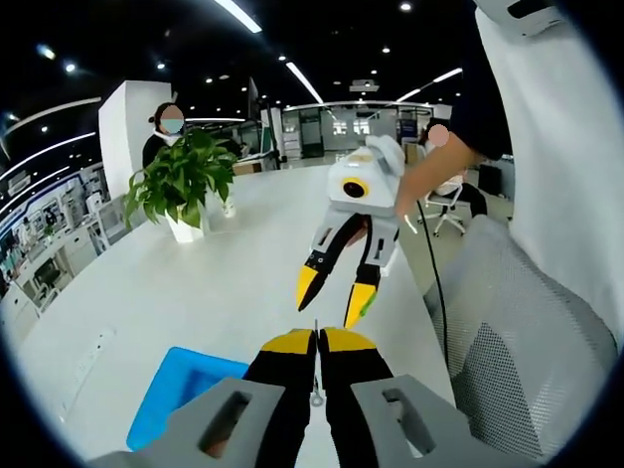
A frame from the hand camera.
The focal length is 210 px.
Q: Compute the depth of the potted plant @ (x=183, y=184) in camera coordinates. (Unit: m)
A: ~0.417 meters
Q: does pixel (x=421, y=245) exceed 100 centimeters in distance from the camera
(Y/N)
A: Y
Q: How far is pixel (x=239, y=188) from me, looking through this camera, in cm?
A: ~122.2 centimeters
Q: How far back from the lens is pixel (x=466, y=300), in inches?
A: ~8.7 inches
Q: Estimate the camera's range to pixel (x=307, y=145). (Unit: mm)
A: ~5439 millimeters
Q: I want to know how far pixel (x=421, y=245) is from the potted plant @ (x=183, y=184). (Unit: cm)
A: ~193.3 centimeters
